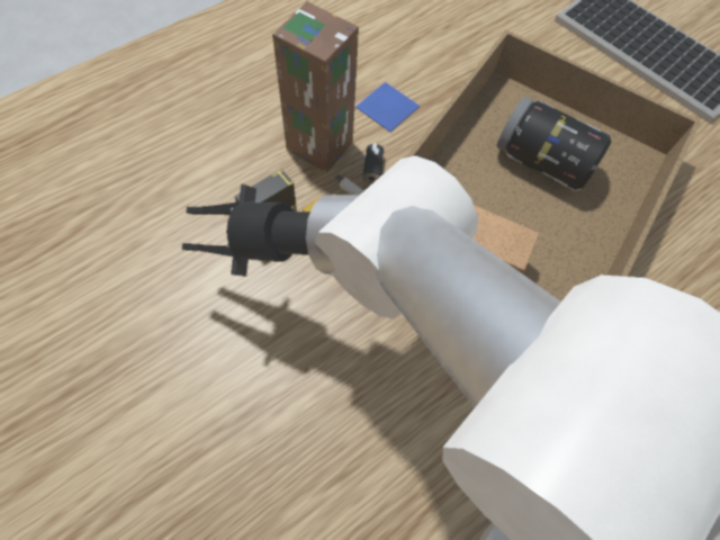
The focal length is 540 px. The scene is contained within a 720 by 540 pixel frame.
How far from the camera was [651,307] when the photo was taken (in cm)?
22.1

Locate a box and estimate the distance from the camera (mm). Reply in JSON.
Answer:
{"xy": [316, 83], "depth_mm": 622}

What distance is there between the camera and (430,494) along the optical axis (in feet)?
1.923

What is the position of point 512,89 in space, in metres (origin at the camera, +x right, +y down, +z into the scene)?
(0.238, -0.282, 0.847)

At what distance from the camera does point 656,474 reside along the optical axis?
0.188 metres

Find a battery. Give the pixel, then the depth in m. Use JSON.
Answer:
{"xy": [372, 163], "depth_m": 0.744}

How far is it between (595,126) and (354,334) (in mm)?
495

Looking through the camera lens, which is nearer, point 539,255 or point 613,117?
point 539,255

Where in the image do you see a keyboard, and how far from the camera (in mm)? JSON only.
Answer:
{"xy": [650, 50], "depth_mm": 882}

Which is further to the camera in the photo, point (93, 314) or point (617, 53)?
point (617, 53)

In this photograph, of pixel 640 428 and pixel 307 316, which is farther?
pixel 307 316

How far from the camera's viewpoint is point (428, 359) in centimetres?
65.2

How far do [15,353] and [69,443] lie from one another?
13.2cm

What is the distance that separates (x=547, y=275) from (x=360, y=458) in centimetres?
33.4

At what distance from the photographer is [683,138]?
2.462 feet

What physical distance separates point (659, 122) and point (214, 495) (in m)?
0.758

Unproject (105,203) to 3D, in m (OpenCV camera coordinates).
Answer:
(-0.342, -0.090, 0.727)

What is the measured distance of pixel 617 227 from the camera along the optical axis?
0.743m

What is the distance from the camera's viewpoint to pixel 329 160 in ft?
2.443

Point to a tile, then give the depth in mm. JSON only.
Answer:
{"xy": [387, 107], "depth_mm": 820}

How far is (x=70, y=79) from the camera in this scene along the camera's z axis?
2.689ft
